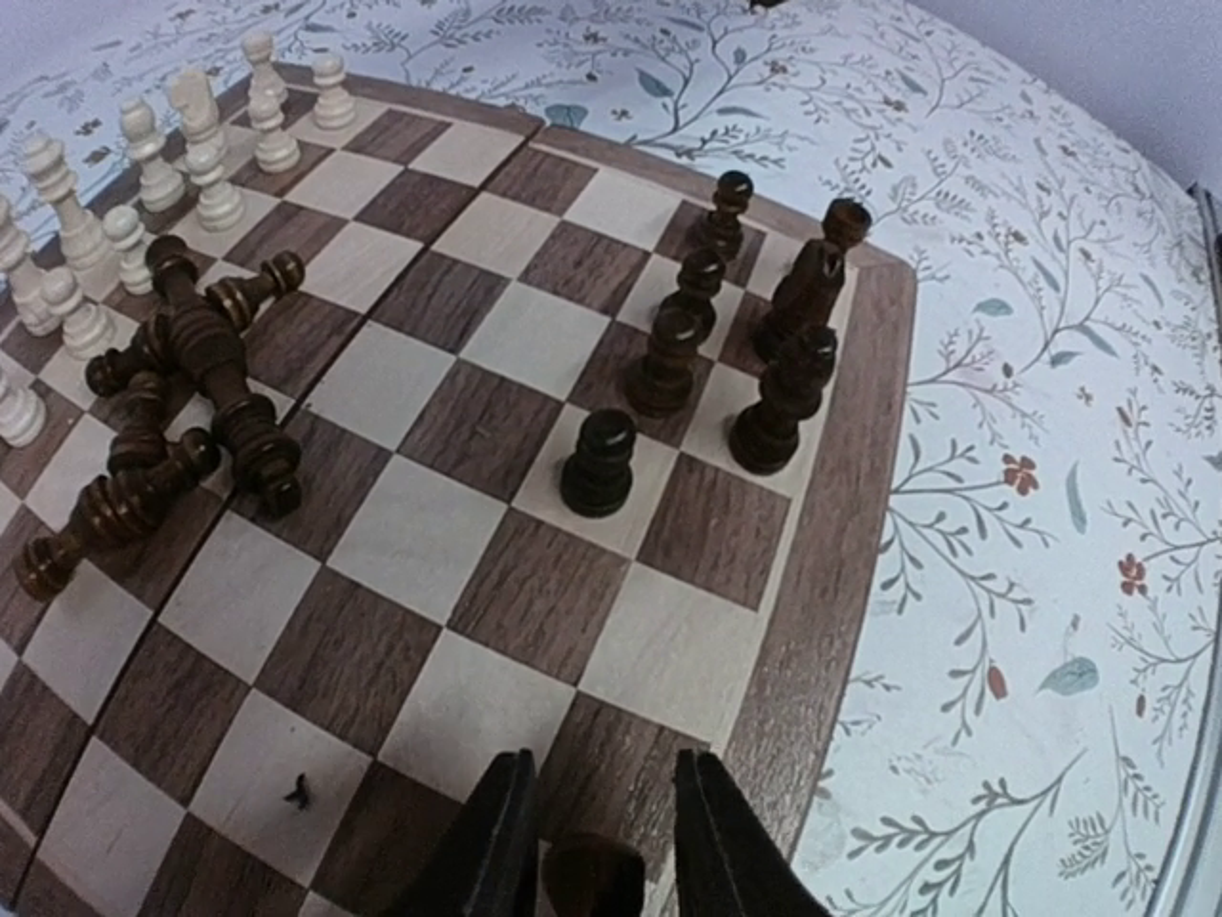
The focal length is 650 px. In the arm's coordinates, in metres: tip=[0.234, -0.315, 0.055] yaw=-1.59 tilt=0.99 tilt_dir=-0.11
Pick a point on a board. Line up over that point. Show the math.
Board: pixel (409, 629)
Going straight down, the gripper lands at: (590, 783)
Gap right in the image ≈ -0.037 m
Gap up in the image ≈ 0.029 m
Image right, in the arm's axes = (cos(yaw), sin(yaw)) = (cos(-1.59), sin(-1.59)) = (-0.019, -1.000)
Image up, in the arm's axes = (-sin(yaw), cos(yaw)) = (1.000, -0.019)
Move = gap right · image right + gap up · image up = -0.037 · (-0.019, -1.000) + 0.029 · (1.000, -0.019) = (0.030, 0.036) m
Goal = tip + move = (0.234, -0.315) + (0.030, 0.036) = (0.264, -0.279) m
Distance to move = √(0.030² + 0.036²) = 0.047 m
Lined up before the move (within 0.02 m)? 0.047 ≥ 0.02, so no
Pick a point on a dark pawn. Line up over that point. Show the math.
Dark pawn: pixel (596, 478)
Going straight down, the gripper lands at: (590, 783)
Gap right in the image ≈ -0.001 m
Gap up in the image ≈ 0.060 m
Image right, in the arm's axes = (cos(yaw), sin(yaw)) = (cos(-1.59), sin(-1.59)) = (-0.019, -1.000)
Image up, in the arm's axes = (-sin(yaw), cos(yaw)) = (1.000, -0.019)
Move = gap right · image right + gap up · image up = -0.001 · (-0.019, -1.000) + 0.060 · (1.000, -0.019) = (0.060, 0.000) m
Goal = tip + move = (0.234, -0.315) + (0.060, 0.000) = (0.294, -0.315) m
Distance to move = √(0.060² + 0.000²) = 0.060 m
Lined up before the move (within 0.02 m)? 0.060 ≥ 0.02, so no
